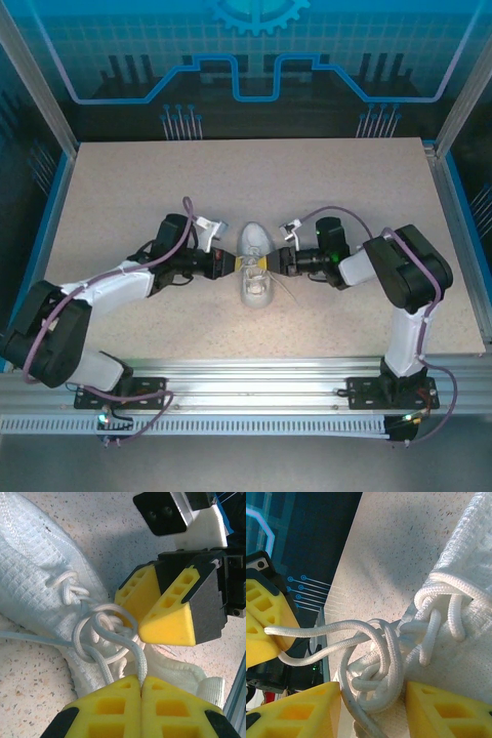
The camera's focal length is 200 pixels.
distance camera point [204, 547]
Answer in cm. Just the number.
17.0
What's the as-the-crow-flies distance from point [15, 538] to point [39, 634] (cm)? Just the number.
7.7
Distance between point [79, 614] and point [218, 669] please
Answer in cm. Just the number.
27.4
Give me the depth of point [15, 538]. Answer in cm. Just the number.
16.0
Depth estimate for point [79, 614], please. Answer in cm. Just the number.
15.2
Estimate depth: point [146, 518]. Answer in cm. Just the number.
16.9
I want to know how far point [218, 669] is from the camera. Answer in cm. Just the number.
32.3
